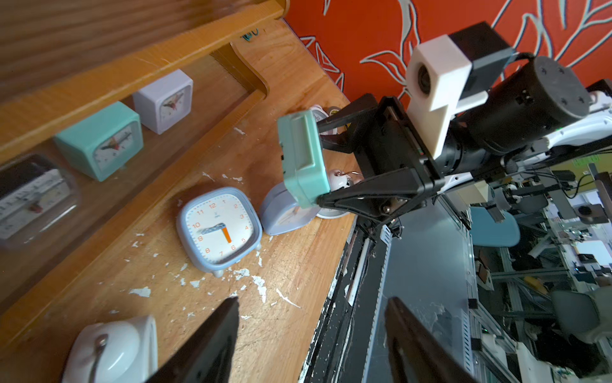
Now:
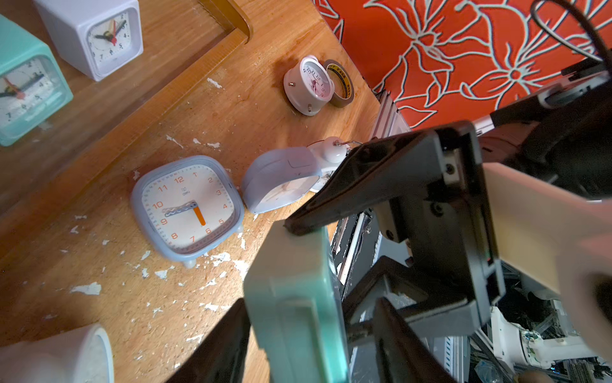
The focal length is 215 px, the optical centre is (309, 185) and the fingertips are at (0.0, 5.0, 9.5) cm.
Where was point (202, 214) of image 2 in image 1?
[228, 233]
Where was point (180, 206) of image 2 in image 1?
[212, 226]
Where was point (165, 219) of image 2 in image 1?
[201, 236]
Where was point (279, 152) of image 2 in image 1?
[290, 182]
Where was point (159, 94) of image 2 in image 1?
[199, 141]
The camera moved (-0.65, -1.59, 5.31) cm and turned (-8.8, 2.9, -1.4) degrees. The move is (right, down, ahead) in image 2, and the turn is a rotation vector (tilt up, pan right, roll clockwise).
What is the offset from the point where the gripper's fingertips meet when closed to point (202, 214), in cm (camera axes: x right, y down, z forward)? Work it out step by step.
Match in image 1: (228, 233)
Lens distortion: small, but non-square pixels can throw off triangulation
Estimated depth ≈ 23.1 cm
Right of the camera ≈ -11.6 cm
Down from the camera ≈ 2.9 cm
From the fingertips = (right, down, depth) - fingertips = (-11.6, 2.9, 23.1) - (0.0, 5.0, 9.5) = (-11.6, -2.1, 13.6) cm
Between the fingers? no
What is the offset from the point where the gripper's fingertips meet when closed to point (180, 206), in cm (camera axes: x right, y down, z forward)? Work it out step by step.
Match in image 1: (212, 226)
Lens distortion: small
With the camera's turn undone = (212, 226) rotated by (8.8, -2.9, 1.4) degrees = (200, 191)
Shift in x = 200 - 180 = 20 px
Pixels from centre = 200 - 309 = -109 px
Depth = (focal length * move right - pixels from centre * move ahead) / shift = (215 * (-0.65) - (-109) * 5.31) / 20 = (-139.75 - (-578.79)) / 20 = 439.04 / 20 = 22.0 cm
Right of the camera ≈ -13.3 cm
Down from the camera ≈ 2.0 cm
From the fingertips = (right, down, depth) - fingertips = (-13.3, 2.0, 22.0) - (0.0, 5.0, 9.5) = (-13.3, -3.0, 12.5) cm
Between the fingers? no
